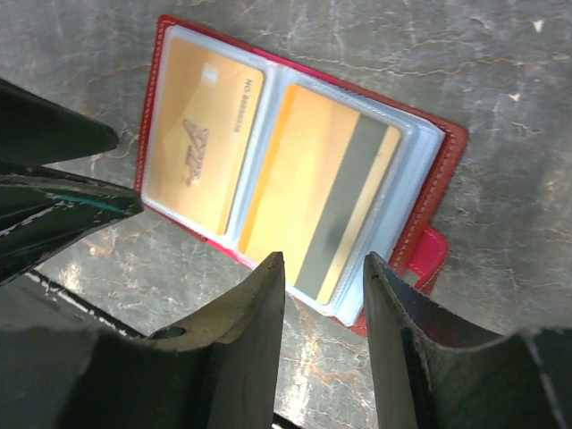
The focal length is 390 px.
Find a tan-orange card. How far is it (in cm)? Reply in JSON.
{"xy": [210, 85], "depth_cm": 17.8}
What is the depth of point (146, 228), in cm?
23.5
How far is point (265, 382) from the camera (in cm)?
9.8
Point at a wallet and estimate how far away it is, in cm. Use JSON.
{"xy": [294, 165], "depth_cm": 17.0}
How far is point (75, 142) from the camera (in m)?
0.213
